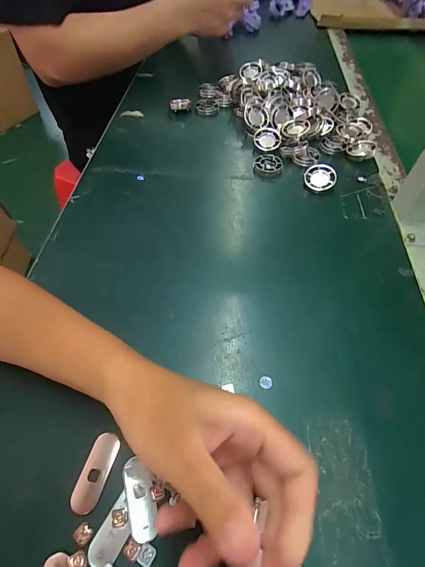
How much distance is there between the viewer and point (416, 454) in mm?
233

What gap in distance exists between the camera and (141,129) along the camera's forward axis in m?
0.497

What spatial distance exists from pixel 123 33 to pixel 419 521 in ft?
2.491

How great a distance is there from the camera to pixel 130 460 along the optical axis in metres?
0.229

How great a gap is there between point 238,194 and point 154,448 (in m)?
0.320

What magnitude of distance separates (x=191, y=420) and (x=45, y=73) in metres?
0.619

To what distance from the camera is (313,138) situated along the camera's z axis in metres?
0.481

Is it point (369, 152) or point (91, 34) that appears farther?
point (91, 34)

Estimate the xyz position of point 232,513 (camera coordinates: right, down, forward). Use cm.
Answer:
(0.8, 9.1, 12.5)

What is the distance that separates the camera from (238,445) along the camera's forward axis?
16.5cm

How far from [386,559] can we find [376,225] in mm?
313

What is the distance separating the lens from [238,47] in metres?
0.808

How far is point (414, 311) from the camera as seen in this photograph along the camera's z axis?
1.007 ft

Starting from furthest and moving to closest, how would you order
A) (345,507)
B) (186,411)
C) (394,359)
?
(394,359), (345,507), (186,411)

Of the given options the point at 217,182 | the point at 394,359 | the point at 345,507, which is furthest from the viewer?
the point at 217,182

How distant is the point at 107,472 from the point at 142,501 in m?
0.032

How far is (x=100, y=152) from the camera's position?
1.482 feet

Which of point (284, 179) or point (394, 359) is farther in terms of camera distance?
point (284, 179)

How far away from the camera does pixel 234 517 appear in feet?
0.407

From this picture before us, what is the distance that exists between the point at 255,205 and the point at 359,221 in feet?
0.412

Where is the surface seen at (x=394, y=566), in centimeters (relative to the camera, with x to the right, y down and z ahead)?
(11.5, 17.8, 19.9)

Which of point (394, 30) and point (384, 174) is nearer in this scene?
point (384, 174)

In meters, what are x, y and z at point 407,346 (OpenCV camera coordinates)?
(0.174, 0.056, 0.282)
